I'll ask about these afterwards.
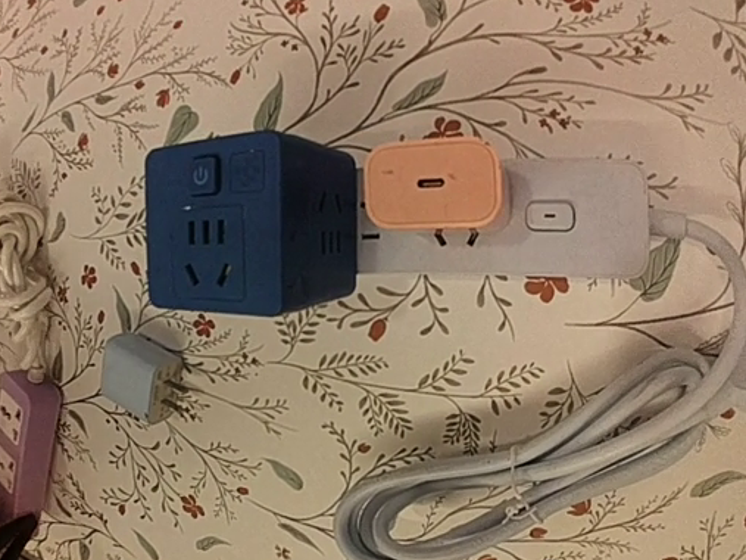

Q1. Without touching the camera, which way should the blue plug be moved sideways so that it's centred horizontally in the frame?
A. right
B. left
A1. A.

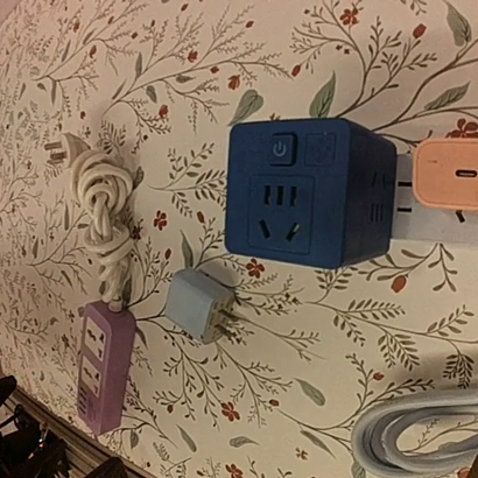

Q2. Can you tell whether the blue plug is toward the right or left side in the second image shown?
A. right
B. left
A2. A.

